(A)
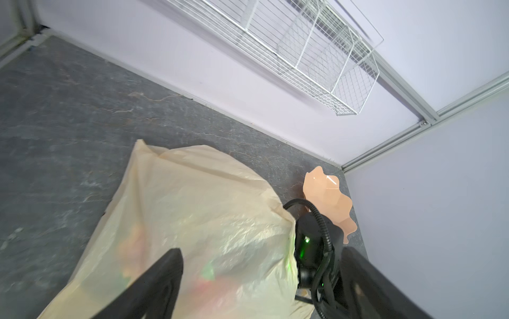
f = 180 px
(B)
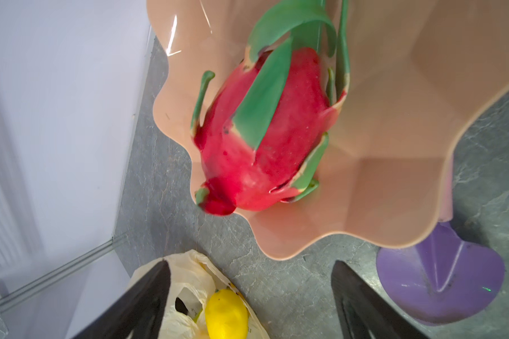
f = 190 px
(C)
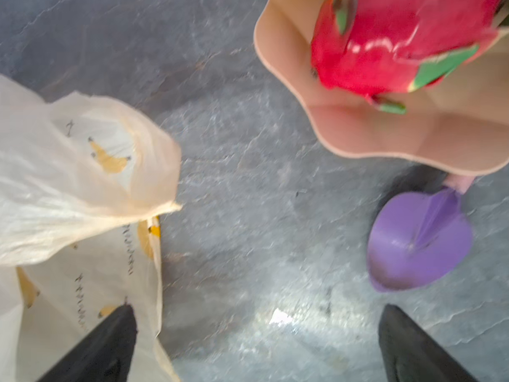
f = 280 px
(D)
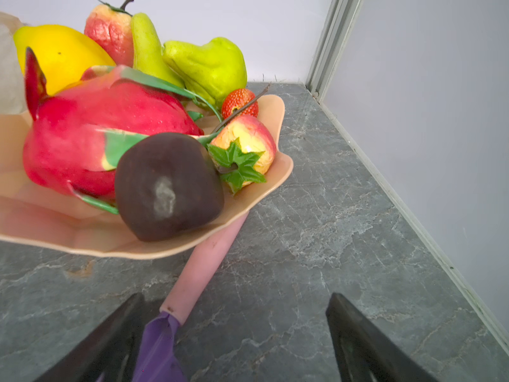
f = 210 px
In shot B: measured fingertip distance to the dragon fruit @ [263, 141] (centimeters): 6.6
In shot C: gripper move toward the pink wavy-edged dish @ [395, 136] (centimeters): 11.4 to the right, then 0.2 up, then 14.8 forward
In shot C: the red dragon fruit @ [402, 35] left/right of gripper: right
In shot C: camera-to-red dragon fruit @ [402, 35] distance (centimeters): 17.1
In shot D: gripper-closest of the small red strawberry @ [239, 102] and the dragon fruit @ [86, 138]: dragon fruit
